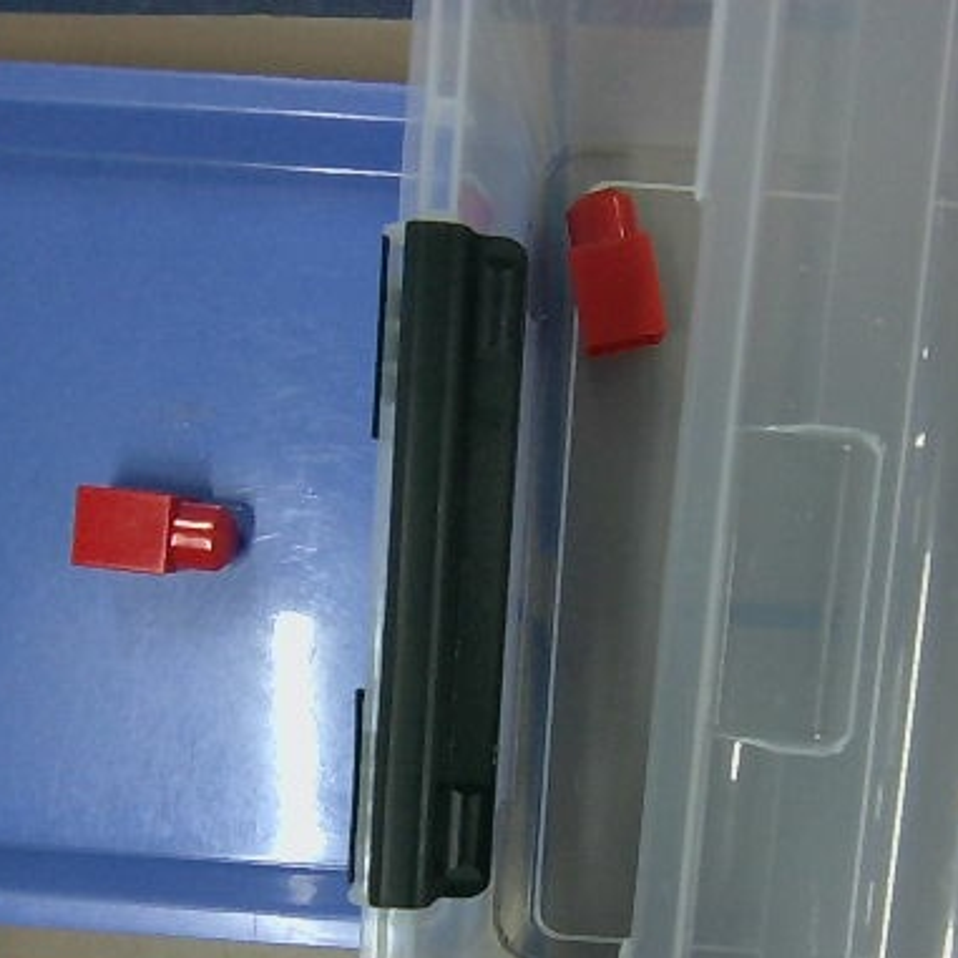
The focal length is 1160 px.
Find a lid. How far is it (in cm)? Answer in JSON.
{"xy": [104, 275], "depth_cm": 46.7}
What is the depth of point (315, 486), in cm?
47.2
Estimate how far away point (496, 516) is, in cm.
30.9
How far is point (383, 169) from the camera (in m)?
0.458
